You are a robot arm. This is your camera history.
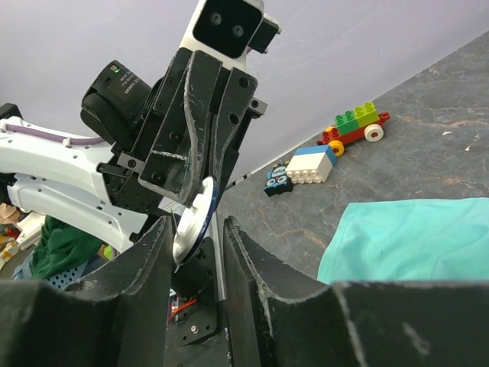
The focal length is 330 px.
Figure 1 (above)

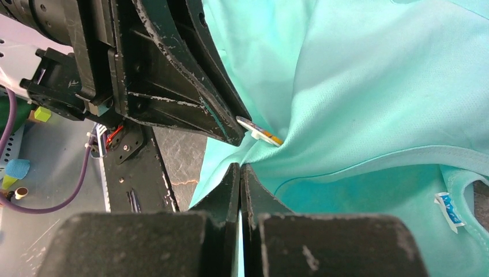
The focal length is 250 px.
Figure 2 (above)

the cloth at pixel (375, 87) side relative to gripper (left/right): right
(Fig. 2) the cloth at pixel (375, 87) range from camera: 0.173 meters
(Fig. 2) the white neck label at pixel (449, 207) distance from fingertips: 0.156 meters
